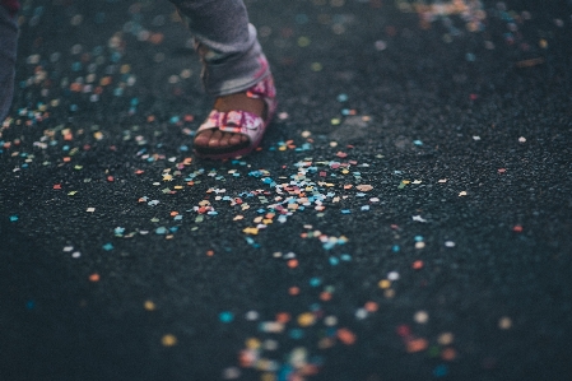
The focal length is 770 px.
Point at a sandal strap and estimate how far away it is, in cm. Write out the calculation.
Pixel: (233, 122)
Endpoints: (205, 121), (263, 124)
Size in pixels = √((263 - 205)² + (124 - 121)²) = 58 px
Physical size ≈ 6.0 cm
Distance from the camera = focal length × physical size / size in pixels = 770 × 6.0 / 58 = 79.7 cm
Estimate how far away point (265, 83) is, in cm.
84.3
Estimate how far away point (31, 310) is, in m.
0.632
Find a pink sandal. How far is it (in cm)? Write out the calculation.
Pixel: (241, 122)
Endpoints: (200, 157), (275, 89)
Size in pixels = √((275 - 200)² + (157 - 89)²) = 101 px
Physical size ≈ 10.6 cm
Distance from the camera = focal length × physical size / size in pixels = 770 × 10.6 / 101 = 80.8 cm
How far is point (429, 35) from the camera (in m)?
1.046
